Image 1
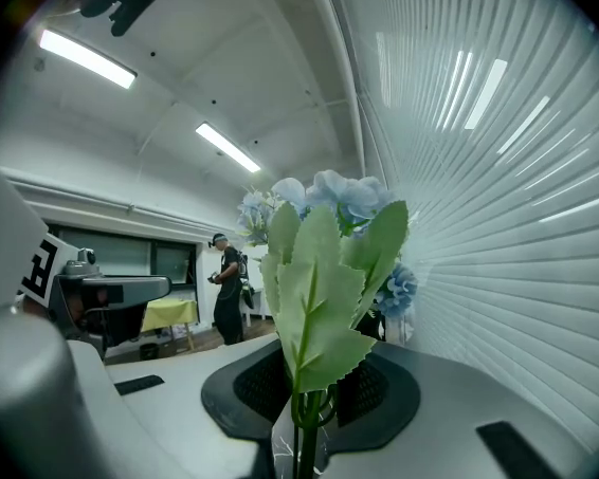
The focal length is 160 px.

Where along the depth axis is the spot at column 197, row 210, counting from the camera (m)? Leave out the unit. 2.96
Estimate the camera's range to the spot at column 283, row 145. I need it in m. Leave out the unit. 2.88
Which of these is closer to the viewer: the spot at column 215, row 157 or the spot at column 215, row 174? spot at column 215, row 157
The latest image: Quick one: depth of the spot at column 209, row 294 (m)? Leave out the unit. 2.94
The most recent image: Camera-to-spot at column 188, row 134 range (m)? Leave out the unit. 2.17
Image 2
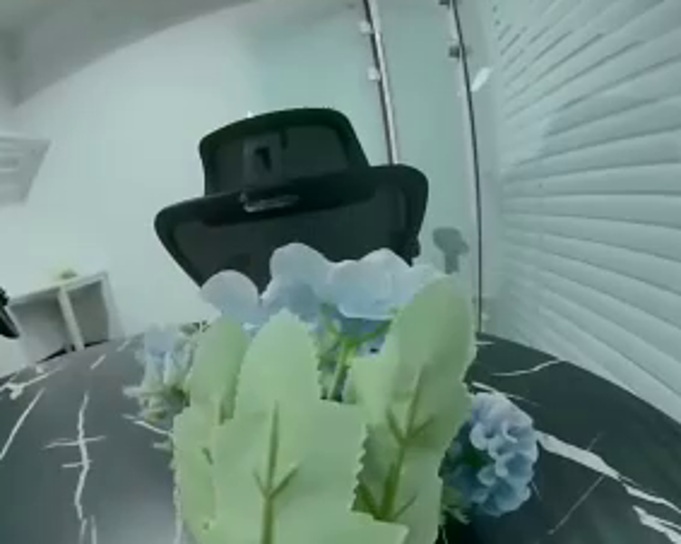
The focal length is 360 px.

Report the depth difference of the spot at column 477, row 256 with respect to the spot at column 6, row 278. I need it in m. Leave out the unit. -1.85
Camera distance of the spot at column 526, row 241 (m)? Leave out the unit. 0.46
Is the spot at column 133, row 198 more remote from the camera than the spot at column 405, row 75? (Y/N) Y.
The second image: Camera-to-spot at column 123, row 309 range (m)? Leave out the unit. 2.88
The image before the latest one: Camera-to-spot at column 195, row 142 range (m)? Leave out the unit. 2.35
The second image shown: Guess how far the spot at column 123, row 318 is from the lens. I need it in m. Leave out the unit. 2.90
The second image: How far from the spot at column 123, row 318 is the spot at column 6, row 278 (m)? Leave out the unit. 1.14
